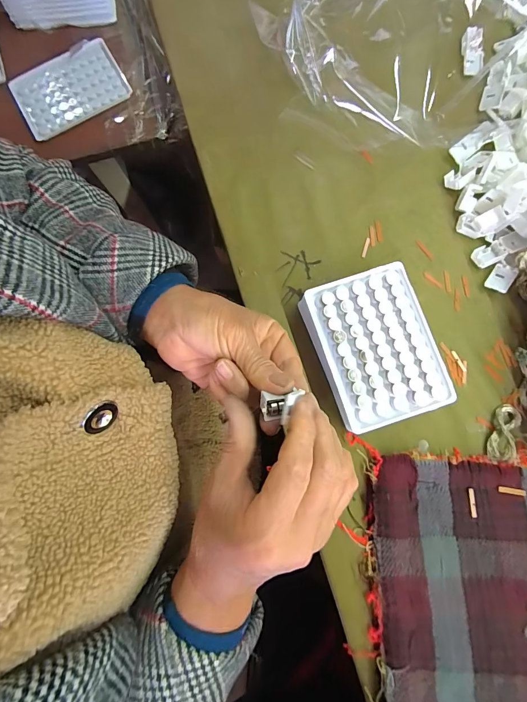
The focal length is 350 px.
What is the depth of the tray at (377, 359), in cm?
31.9
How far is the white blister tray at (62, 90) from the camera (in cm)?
43.5
